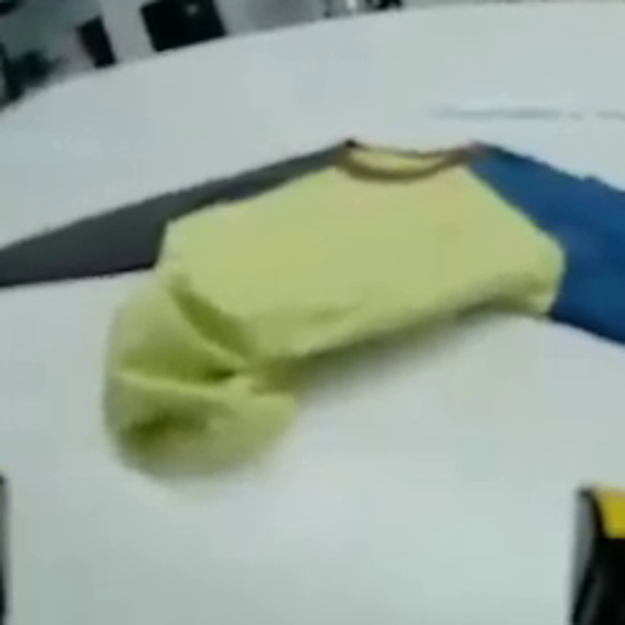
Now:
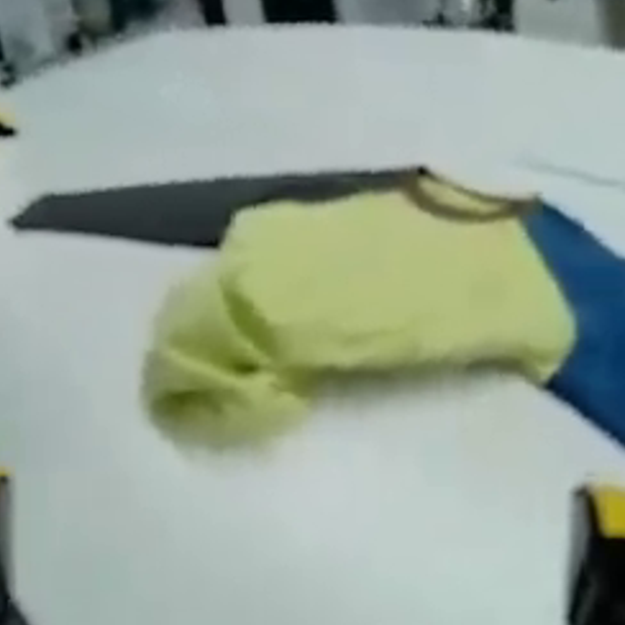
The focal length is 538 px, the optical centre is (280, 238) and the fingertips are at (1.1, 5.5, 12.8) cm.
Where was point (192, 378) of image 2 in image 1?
[157, 398]
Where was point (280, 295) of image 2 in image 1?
[236, 291]
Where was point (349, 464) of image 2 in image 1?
[361, 450]
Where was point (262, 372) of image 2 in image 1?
[238, 375]
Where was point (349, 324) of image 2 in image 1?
[318, 300]
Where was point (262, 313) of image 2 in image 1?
[223, 309]
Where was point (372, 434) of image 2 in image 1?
[372, 408]
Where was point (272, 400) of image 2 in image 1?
[254, 402]
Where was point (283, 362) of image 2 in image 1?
[256, 358]
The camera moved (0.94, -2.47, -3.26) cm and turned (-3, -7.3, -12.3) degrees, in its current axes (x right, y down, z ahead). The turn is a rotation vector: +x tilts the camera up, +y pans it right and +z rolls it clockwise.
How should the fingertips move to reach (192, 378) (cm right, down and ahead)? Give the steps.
Match in image 1: (157, 398)
Lens distortion: small
Corrected for the turn = (157, 398) rotated by (3, 7.3, 12.3) degrees = (201, 343)
Disparity in y = 343 - 378 = -35 px
Pixels from centre = 343 - 238 = 105 px
Depth = (focal length × move down - pixels from centre × move ahead) / disparity = (538 × (-2.47) - 105 × (-3.26)) / (-35) = (-1328.86 - (-342.3)) / (-35) = -986.56 / (-35) = 28.2 cm
Right of the camera ≈ -4.7 cm
Down from the camera ≈ 7.6 cm
From the fingertips = (right, down, depth) - fingertips = (-4.7, 7.6, 28.2) - (1.1, 5.5, 12.8) = (-5.8, 2.1, 15.4) cm
Would closing now pinch that exact spot? no
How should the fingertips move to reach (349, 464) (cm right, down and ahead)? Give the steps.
Match in image 1: (361, 450)
Lens distortion: too large to triangulate
Estimated depth ≈ 26.4 cm
Right of the camera ≈ 3.7 cm
Down from the camera ≈ 11.9 cm
From the fingertips = (right, down, depth) - fingertips = (3.7, 11.9, 26.4) - (1.1, 5.5, 12.8) = (2.6, 6.4, 13.6) cm
Would closing now pinch that exact spot? no
